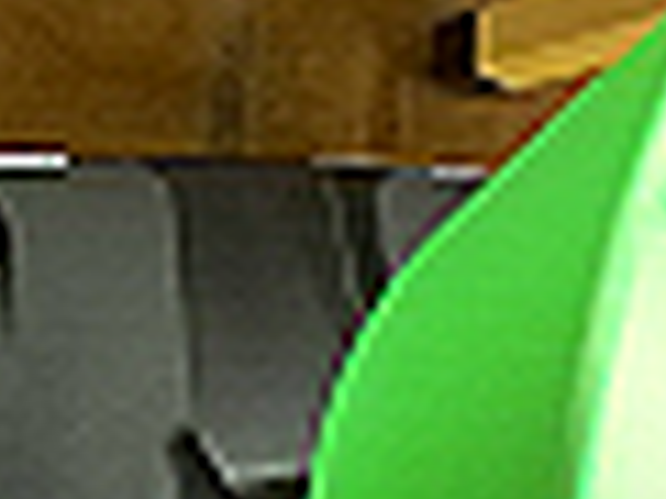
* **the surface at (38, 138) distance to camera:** 927 millimeters.
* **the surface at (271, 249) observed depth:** 793 millimeters.
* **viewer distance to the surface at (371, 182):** 839 millimeters.
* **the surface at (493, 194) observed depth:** 155 millimeters.
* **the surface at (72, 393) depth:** 624 millimeters.
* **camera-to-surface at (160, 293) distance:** 677 millimeters.
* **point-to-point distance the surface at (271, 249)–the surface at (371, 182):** 106 millimeters.
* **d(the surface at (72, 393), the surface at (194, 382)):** 111 millimeters.
